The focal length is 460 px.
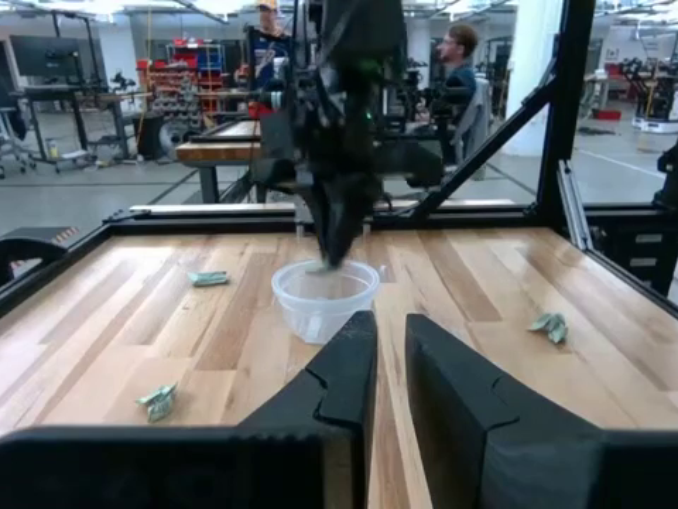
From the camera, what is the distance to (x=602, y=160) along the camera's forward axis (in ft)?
12.125

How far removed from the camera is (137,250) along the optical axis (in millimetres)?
699

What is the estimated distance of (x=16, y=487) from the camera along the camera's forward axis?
0.037 metres

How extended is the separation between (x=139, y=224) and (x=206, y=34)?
3935 mm

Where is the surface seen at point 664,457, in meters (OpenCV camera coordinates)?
(0.026, 0.016, 0.035)

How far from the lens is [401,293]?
1.799 feet

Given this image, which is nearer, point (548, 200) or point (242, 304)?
point (242, 304)

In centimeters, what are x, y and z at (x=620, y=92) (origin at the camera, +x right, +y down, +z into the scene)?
(268.8, -154.3, 425.2)

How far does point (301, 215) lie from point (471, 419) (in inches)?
27.74

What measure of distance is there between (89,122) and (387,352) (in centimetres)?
505.3

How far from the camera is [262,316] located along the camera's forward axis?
0.504 m

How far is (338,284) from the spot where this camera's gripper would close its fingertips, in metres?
0.392

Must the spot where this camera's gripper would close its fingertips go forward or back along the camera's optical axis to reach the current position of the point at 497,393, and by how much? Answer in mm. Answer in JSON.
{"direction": "back", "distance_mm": 42}

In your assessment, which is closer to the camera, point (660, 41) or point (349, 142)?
point (349, 142)

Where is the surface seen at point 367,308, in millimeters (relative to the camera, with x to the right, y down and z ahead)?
(28, 53, 444)

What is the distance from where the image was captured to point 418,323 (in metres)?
0.100

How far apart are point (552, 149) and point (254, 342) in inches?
22.14

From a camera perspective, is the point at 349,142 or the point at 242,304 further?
the point at 242,304

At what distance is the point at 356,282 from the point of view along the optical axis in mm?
489

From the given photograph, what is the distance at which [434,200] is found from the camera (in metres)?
0.756

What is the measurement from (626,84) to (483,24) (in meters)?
1.479

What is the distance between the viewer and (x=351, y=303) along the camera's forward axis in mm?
418

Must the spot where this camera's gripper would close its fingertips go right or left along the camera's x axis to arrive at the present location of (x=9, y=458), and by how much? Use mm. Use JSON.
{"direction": "left", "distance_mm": 40}

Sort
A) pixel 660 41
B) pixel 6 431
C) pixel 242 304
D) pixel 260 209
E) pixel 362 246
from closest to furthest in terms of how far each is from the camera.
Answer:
pixel 6 431 → pixel 242 304 → pixel 362 246 → pixel 260 209 → pixel 660 41

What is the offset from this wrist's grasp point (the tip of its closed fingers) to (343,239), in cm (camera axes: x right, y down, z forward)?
(-0.9, -3.3, 30.3)

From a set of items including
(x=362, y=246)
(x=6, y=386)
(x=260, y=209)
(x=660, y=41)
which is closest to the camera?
(x=6, y=386)

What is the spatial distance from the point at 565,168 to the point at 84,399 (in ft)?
2.329
